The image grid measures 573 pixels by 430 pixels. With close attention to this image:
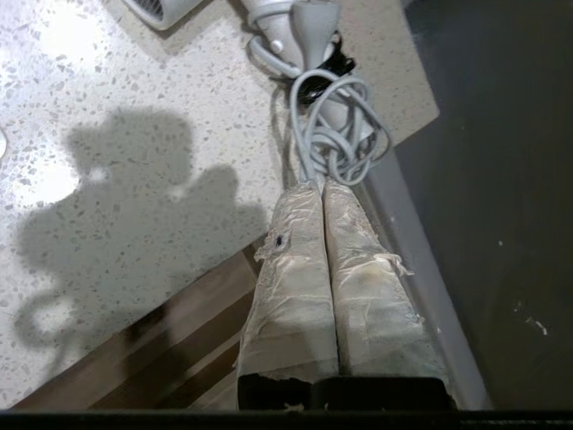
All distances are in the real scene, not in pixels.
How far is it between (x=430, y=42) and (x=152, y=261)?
1.038 metres

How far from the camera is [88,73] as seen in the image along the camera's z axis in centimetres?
24.2

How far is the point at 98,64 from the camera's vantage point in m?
0.244

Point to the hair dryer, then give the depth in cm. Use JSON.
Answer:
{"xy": [285, 36], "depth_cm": 25.5}

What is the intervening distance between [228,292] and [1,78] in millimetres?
742

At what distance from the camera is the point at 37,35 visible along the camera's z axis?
22.8cm

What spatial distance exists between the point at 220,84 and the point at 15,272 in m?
0.182

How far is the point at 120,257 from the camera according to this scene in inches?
10.25

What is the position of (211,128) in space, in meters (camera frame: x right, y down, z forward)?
(-0.055, -0.064, 0.282)

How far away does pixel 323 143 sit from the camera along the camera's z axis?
0.958 ft

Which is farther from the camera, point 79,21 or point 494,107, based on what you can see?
point 494,107

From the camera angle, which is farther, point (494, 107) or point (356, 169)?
point (494, 107)

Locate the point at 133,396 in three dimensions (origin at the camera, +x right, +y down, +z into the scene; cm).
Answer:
(-31.6, 37.5, 78.8)

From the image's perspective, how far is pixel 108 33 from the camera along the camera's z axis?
24.5cm

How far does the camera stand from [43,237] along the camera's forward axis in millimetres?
238

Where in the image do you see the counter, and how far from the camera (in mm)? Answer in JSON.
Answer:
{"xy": [100, 197], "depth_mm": 251}

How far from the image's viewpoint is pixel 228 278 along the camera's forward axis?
91.4cm

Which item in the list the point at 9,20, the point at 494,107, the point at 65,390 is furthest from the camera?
the point at 494,107

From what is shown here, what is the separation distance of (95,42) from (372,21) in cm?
22.3
